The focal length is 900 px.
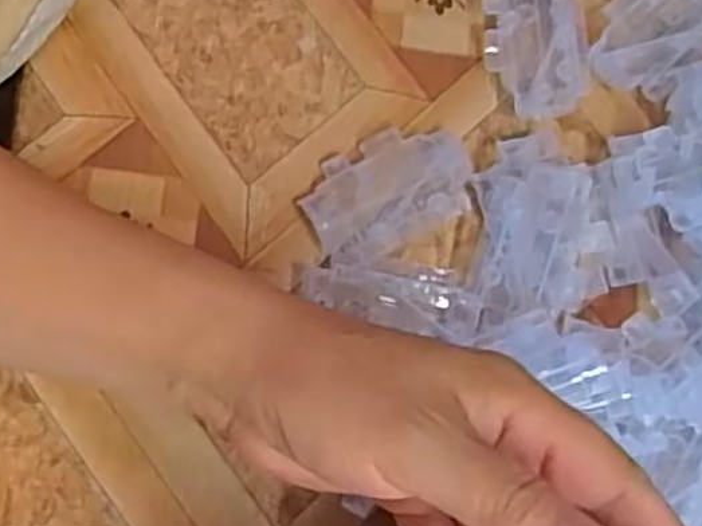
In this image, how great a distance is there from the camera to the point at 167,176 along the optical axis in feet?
1.161

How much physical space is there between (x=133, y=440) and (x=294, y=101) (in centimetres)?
15.0

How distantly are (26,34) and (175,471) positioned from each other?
172mm

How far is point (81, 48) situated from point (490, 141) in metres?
0.173

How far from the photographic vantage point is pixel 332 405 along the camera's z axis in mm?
240

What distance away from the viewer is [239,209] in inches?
14.07

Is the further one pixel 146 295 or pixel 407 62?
pixel 407 62

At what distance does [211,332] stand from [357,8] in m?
0.182

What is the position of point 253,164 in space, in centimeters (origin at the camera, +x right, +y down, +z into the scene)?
(-4.0, -4.0, 36.1)

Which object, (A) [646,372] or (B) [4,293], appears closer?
(B) [4,293]

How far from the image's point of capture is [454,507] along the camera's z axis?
23.0 cm

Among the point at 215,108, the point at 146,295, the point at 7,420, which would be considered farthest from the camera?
the point at 215,108

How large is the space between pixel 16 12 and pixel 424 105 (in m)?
0.167

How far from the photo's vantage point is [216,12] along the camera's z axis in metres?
0.367

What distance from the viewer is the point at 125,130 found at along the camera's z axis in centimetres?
35.2

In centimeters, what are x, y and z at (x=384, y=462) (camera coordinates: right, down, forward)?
(0.8, 5.2, 23.7)

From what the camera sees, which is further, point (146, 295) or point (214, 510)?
point (214, 510)

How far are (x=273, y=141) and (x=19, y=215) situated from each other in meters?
0.116

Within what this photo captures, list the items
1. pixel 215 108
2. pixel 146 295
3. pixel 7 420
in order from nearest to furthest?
1. pixel 146 295
2. pixel 7 420
3. pixel 215 108

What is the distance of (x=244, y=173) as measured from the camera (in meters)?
0.360

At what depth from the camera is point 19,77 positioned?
1.137ft

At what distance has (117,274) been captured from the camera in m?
0.272

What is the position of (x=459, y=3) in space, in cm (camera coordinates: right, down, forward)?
(4.6, -11.2, 38.9)
